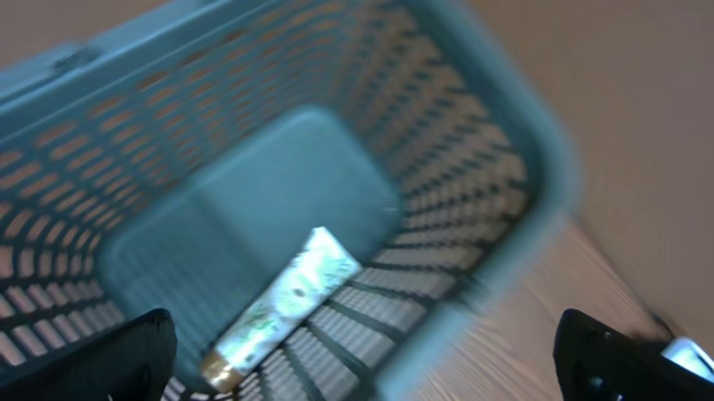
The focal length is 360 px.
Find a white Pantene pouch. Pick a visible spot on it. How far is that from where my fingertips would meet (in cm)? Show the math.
Where the fingertips would meet: at (354, 329), depth ~ 9.5 cm
White Pantene pouch: at (318, 271), depth ~ 45.4 cm
Forward = object depth - fingertip depth = 45.4 - 9.5 = 35.9 cm
Right of the fingertips ~ -4.9 cm
Down from the fingertips ~ 5.3 cm
Distance = sqrt(forward**2 + right**2 + down**2) = sqrt(35.9**2 + (-4.9)**2 + 5.3**2) = 36.6 cm
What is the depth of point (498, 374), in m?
0.55
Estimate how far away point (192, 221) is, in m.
0.45
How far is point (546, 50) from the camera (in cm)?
52.0
